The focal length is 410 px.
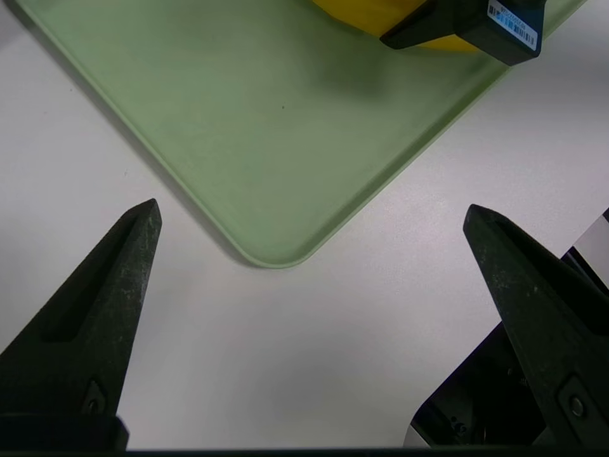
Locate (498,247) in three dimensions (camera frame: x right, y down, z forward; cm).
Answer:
(4.8, 0.5, 10.4)

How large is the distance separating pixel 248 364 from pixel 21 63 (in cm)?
24.2

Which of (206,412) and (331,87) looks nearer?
(206,412)

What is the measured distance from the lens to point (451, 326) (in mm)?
308

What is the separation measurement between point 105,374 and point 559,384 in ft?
0.303

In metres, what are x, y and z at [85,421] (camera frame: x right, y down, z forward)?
(-0.033, 0.030, 0.060)

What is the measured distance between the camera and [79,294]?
82 millimetres

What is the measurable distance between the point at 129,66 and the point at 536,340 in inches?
10.57

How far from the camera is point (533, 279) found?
91mm

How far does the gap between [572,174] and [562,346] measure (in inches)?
12.11

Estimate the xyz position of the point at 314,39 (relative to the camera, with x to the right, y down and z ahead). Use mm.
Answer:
(7, -133, 288)

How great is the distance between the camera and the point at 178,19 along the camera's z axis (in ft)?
0.877

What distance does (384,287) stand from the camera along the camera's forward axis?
0.974ft

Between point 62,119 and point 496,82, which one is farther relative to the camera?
point 496,82

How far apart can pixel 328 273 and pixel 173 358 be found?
0.387 ft

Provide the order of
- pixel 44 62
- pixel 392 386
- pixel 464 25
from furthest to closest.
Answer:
pixel 392 386 > pixel 44 62 > pixel 464 25

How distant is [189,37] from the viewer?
0.269 meters

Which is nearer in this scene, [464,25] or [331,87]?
[464,25]

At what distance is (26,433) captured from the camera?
57 millimetres

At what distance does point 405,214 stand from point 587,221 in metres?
0.158

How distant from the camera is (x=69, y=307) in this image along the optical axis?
7.9 cm

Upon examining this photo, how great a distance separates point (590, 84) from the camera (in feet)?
1.120

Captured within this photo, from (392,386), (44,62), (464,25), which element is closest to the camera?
(464,25)
